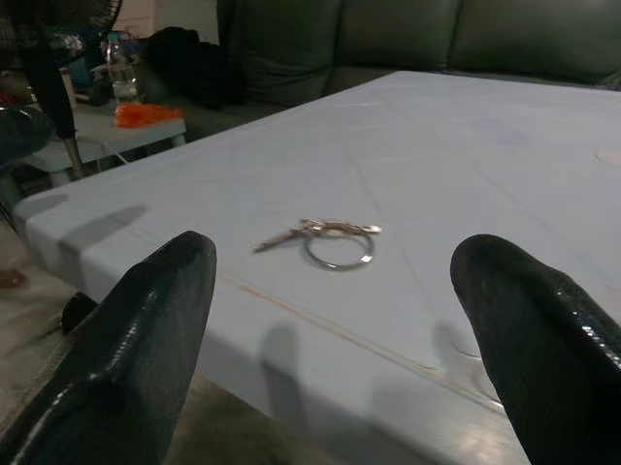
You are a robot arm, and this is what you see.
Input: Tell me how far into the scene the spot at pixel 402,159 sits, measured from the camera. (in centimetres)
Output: 37.5 centimetres.
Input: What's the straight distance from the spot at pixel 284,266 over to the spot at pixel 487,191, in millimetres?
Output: 187 millimetres.
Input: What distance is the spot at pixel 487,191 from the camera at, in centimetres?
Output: 31.2 centimetres.
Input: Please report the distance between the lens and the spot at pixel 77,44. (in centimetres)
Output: 84.5 centimetres.
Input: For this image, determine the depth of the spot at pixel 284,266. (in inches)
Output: 8.7 inches.
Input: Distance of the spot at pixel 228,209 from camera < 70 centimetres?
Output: Yes.
